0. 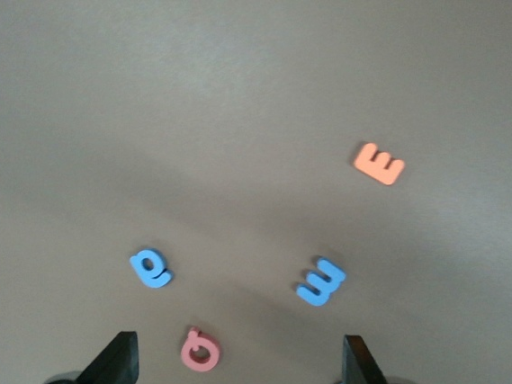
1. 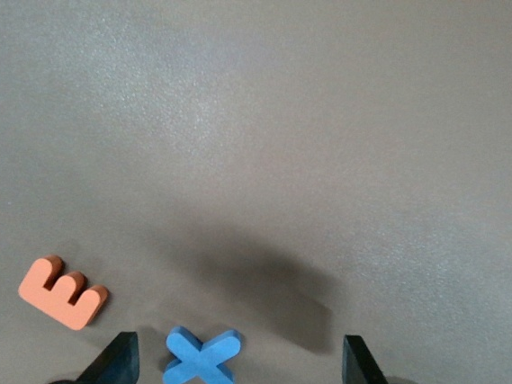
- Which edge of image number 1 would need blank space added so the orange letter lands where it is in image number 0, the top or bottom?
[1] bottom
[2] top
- 1
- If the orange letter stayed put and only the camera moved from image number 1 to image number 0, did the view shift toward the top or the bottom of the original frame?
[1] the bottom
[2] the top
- 1
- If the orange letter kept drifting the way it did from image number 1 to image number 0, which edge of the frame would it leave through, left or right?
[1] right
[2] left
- 1
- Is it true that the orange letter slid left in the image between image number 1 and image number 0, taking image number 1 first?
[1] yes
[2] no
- 2
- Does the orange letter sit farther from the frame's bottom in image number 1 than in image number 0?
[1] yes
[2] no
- 2
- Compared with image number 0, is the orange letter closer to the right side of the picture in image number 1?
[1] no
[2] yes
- 1
